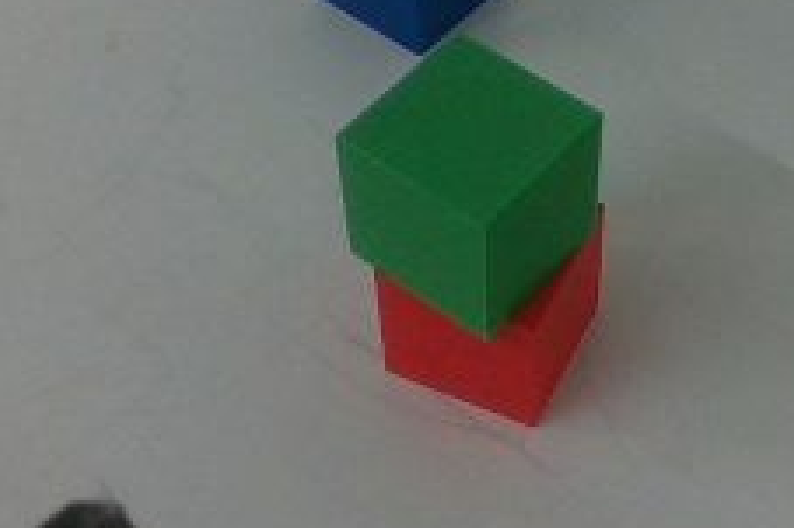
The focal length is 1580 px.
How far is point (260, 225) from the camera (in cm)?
51.4
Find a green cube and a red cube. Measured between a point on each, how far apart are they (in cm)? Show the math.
Green cube: at (470, 152), depth ≈ 41.3 cm
Red cube: at (494, 368), depth ≈ 46.1 cm
Gap across the image ≈ 6.2 cm
Depth gap = 46.1 - 41.3 = 4.8 cm
Straight-line distance = √(gap across the image² + depth gap²) = √(6.2² + 4.8²) = 7.8 cm
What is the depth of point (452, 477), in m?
0.462
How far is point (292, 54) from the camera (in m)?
0.560
